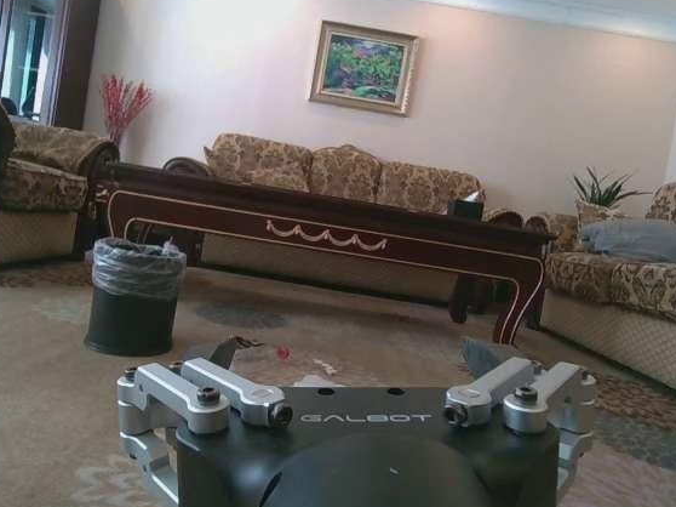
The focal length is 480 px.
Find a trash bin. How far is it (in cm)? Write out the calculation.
Position in the image: (136, 277)
Edge pixels: (94, 294), (176, 304)
Apparent size = sqrt((176 - 94)^2 + (304 - 294)^2) = 83 px
Physical size ≈ 20.3 cm
Depth = focal length * physical size / apparent size = 480 * 20.3 / 83 = 117.4 cm
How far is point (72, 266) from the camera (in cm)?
230.5
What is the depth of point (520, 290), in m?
1.794
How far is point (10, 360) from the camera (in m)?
1.047
